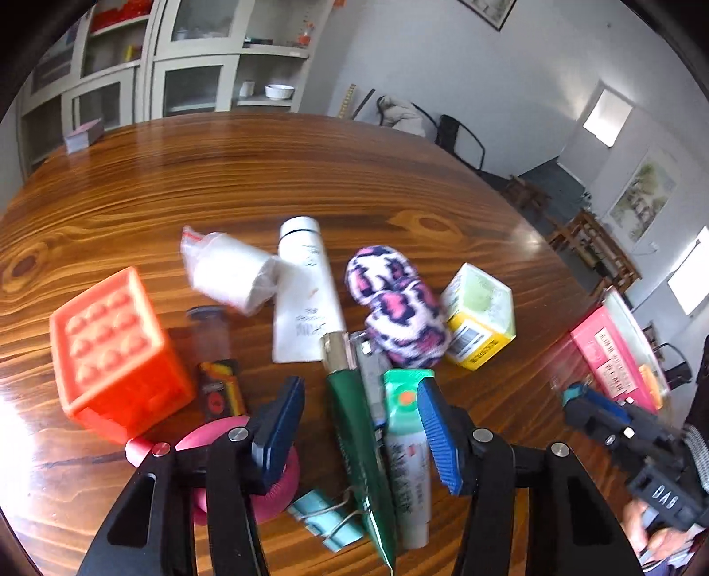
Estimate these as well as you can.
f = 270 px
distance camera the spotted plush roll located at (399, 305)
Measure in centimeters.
Roughly 15.1 cm.
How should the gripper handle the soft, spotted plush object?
It should close gently around the middle of the object so that the soft material is held securely without being crushed.
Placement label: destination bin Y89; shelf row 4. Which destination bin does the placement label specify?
The placement label specifies destination bin Y89.
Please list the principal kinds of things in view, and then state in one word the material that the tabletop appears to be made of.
Wood
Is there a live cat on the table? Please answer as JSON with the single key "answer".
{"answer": "no"}
